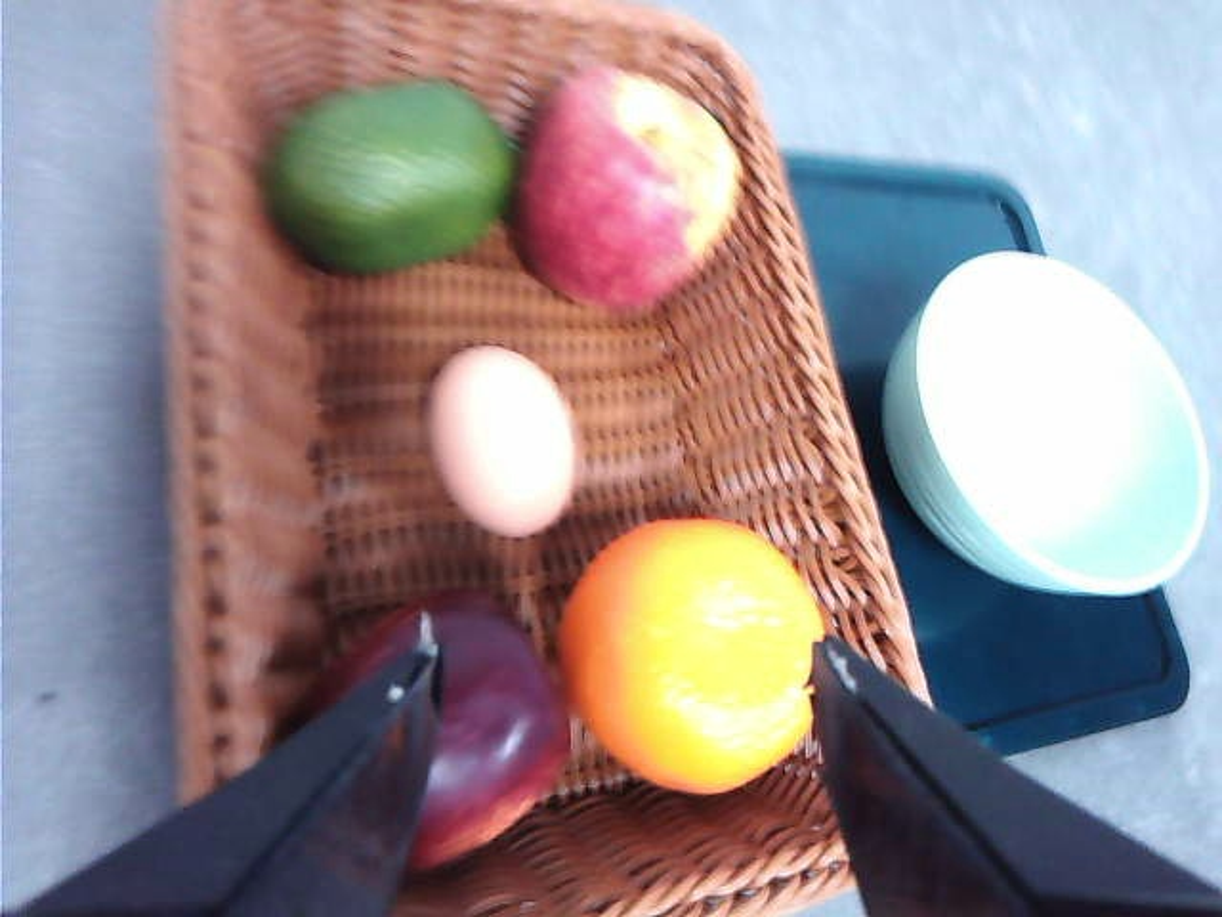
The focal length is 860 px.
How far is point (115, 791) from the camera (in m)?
0.234
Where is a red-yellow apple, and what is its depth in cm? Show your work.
Position in the image: (631, 170)
Opposite edges: (571, 294), (672, 91)
Size in the image = √((672 - 571)² + (294 - 91)²) = 227 px
True size ≈ 7.5 cm
Distance = focal length · true size / size in the image = 860 · 7.5 / 227 = 28.4 cm
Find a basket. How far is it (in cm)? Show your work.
Position in the image: (316, 520)
Opposite edges: (170, 401), (818, 308)
Size in the image = √((818 - 170)² + (401 - 308)²) = 655 px
True size ≈ 20.1 cm
Distance = focal length · true size / size in the image = 860 · 20.1 / 655 = 26.4 cm
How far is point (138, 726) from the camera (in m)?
0.241
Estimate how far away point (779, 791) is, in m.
0.268
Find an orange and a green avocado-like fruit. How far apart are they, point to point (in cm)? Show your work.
Orange: pixel (694, 625), depth ≈ 23.5 cm
Green avocado-like fruit: pixel (388, 176), depth ≈ 25.7 cm
Offset across the image ≈ 15.6 cm
Depth offset = 25.7 - 23.5 = 2.2 cm
Distance = √(offset across the image² + depth offset²) = √(15.6² + 2.2²) = 15.8 cm
